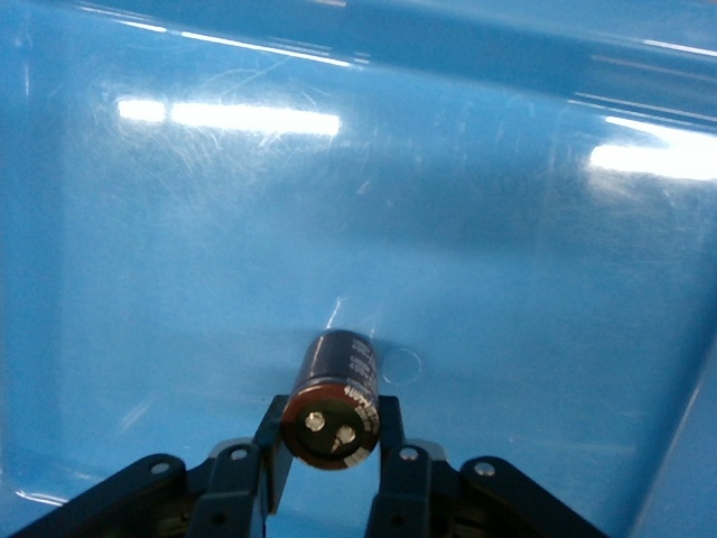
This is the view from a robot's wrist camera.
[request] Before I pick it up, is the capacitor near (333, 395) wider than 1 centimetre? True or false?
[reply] true
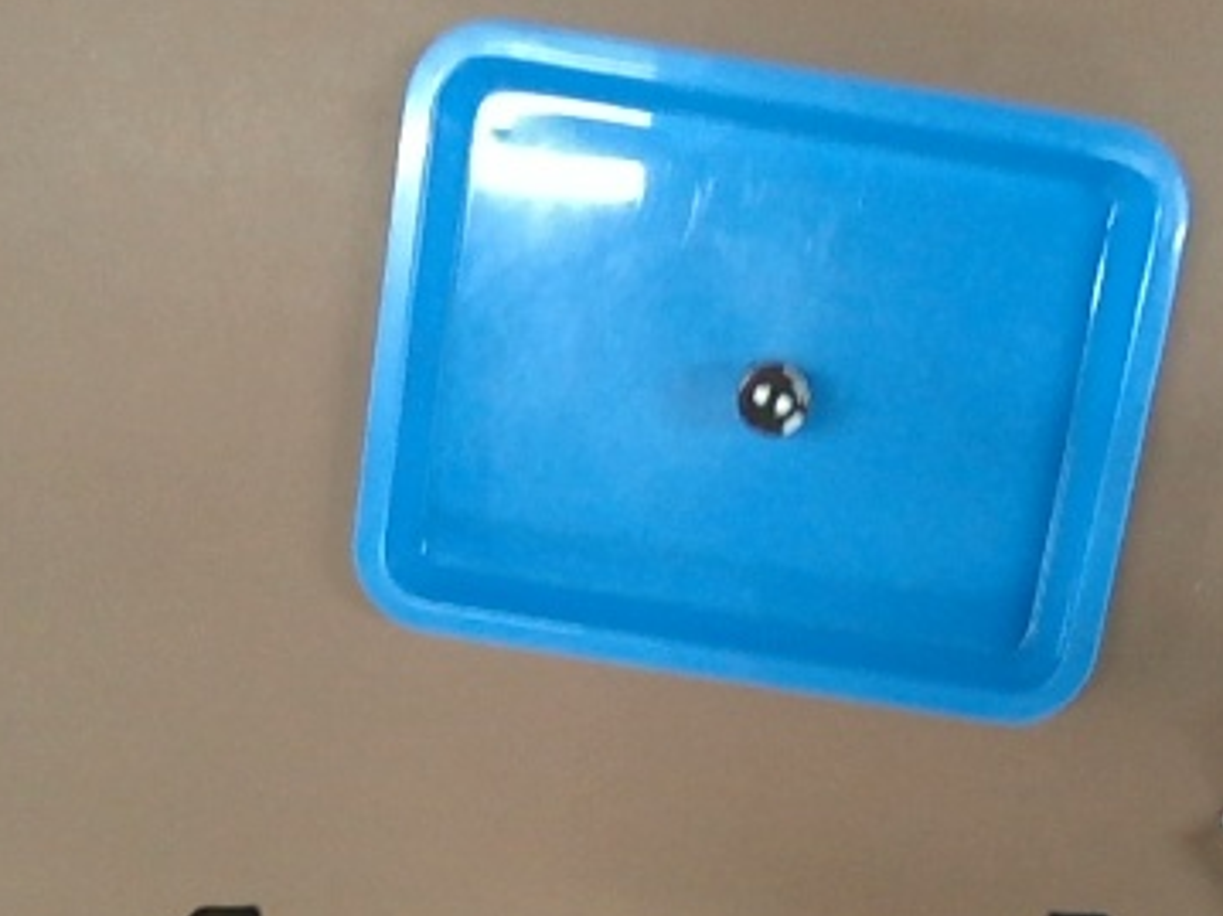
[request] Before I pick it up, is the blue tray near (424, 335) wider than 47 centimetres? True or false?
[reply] false
